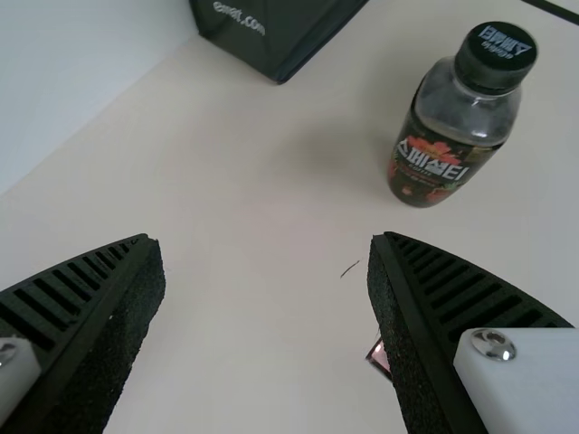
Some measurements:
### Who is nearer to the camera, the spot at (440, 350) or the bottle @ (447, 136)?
The spot at (440, 350).

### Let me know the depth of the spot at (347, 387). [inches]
11.1 inches.

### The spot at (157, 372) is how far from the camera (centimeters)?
29.1 centimeters.

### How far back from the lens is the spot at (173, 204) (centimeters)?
34.4 centimeters.

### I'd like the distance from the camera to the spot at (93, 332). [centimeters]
7.6 centimeters.

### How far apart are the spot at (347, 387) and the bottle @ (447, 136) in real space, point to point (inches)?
8.1 inches.

